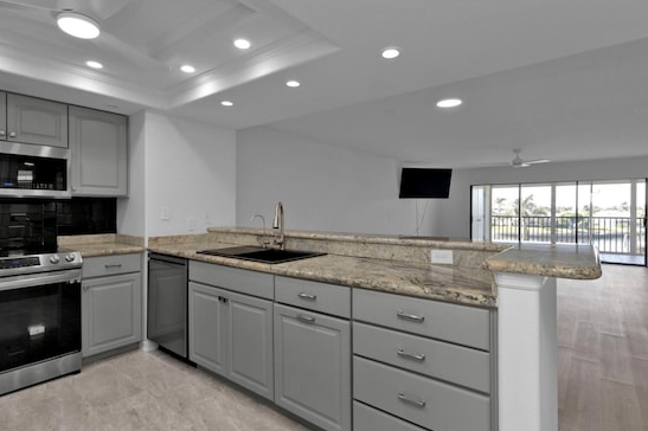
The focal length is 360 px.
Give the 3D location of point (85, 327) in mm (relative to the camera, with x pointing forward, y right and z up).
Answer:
(2638, -1818, -855)

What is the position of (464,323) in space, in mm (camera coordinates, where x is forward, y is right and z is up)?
(1444, 558, -433)

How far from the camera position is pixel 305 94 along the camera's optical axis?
8.93ft

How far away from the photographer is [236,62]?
2.49 m

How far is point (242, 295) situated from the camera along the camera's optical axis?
2.26 meters

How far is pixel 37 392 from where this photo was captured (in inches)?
90.0

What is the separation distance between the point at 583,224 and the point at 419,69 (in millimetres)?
8586

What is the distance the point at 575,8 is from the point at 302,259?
1.84 m

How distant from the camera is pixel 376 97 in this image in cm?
285

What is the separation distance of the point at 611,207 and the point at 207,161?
9.19 meters

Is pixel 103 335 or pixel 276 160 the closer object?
pixel 103 335

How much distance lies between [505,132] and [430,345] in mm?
4498

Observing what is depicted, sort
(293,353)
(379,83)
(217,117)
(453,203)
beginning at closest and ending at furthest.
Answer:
(293,353), (379,83), (217,117), (453,203)

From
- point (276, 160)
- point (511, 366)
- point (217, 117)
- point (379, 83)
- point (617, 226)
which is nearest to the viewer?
point (511, 366)

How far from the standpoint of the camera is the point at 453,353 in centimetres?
147

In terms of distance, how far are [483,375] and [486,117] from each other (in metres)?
3.74

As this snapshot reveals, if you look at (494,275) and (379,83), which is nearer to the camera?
(494,275)

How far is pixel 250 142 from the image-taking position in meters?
4.60

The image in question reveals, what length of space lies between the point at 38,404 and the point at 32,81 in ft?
6.97

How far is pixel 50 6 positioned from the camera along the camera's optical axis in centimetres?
188

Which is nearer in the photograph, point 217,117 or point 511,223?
point 217,117

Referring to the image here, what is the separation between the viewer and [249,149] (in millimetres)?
4577

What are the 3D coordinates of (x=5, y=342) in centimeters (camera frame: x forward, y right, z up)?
(225, -210, -84)
